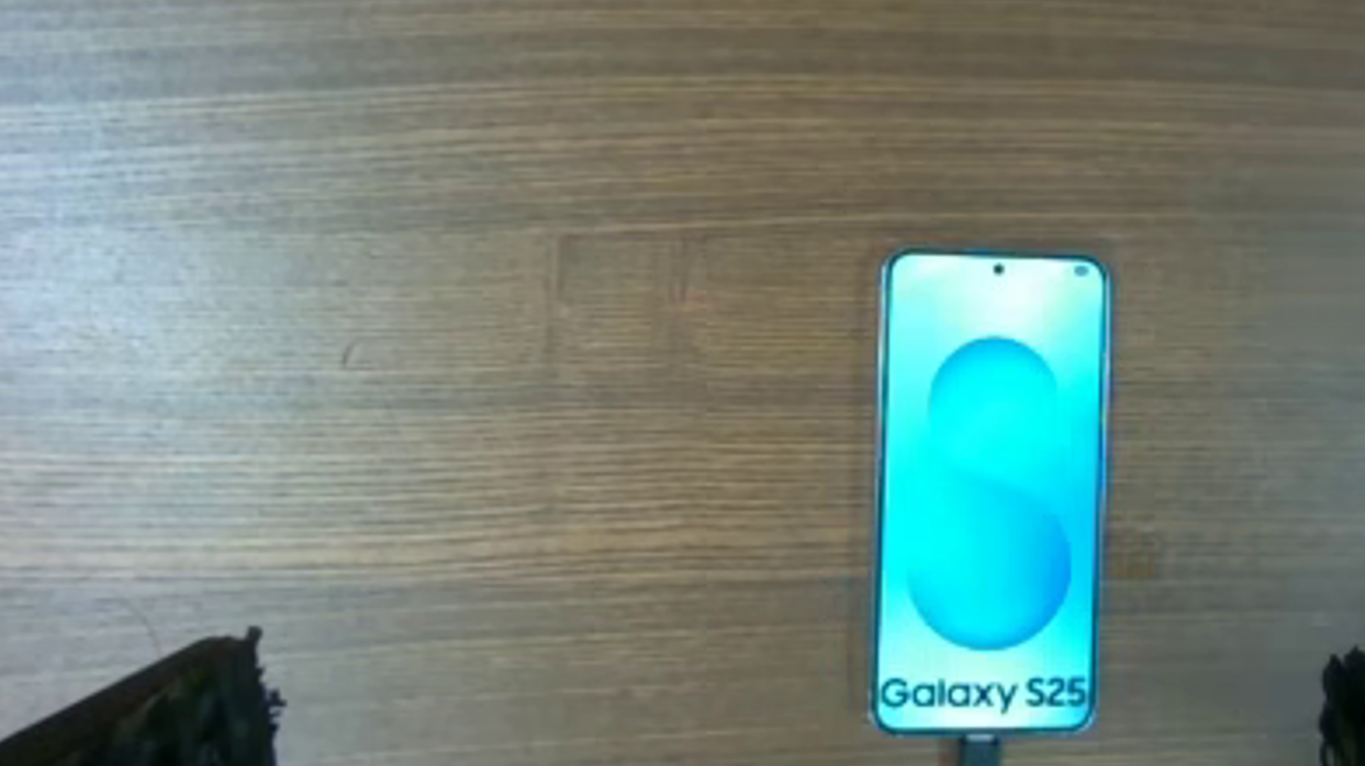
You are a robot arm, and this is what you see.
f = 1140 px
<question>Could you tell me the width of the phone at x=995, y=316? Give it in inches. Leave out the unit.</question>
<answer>2.8</answer>
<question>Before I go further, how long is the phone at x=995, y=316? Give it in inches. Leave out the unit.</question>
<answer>5.8</answer>
